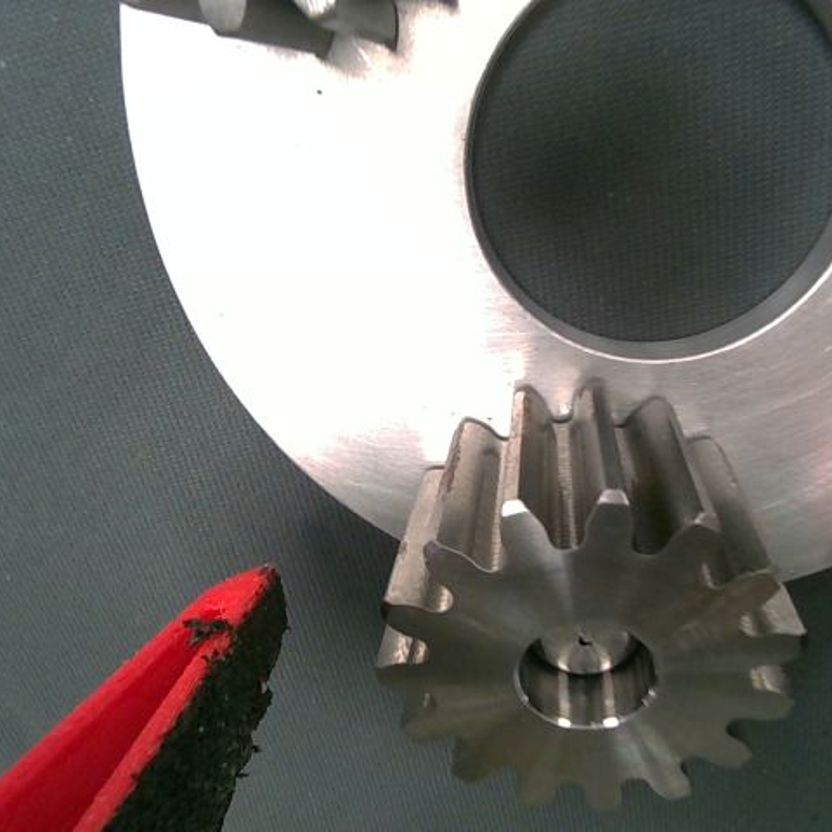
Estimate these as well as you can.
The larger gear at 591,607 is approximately 4.8 cm in width.
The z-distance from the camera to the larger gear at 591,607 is 7.8 cm.
